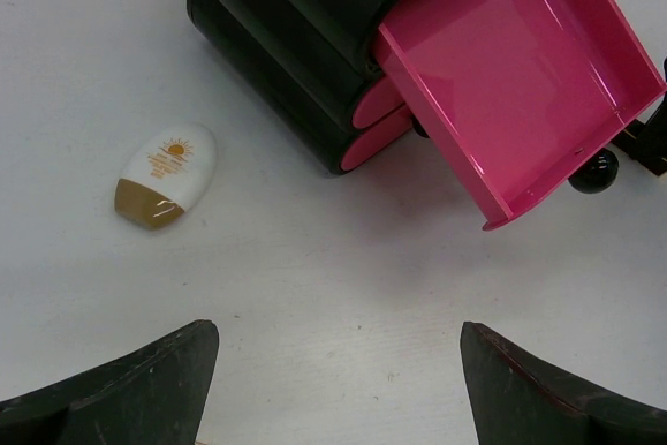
Looking at the tan cap, how wide is it? Answer in a sentence. The physical width of the tan cap comes out to 0.026 meters.
In the actual world, the tan cap located at column 148, row 205 is how far from the black knob located at column 593, row 173? Answer in a sentence. The 3D distance between the tan cap and the black knob comes to 0.314 meters.
Hey, which is nearer the camera, the tan cap or the black knob? Answer in a sentence. Comparing how far the tan cap and the black knob are from the camera, the nearer is the black knob.
